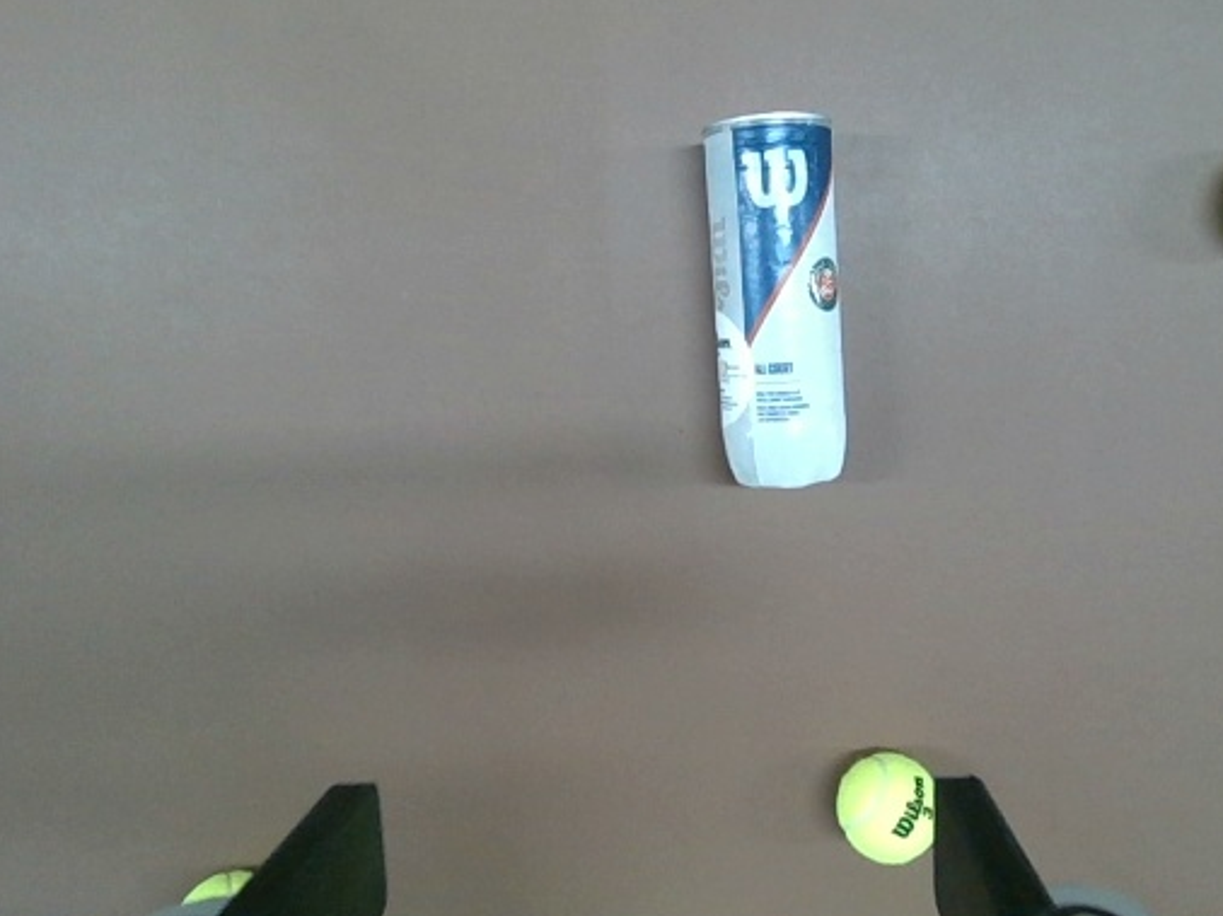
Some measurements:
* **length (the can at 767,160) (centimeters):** 20.8
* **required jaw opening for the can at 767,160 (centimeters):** 7.1
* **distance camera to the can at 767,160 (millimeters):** 513
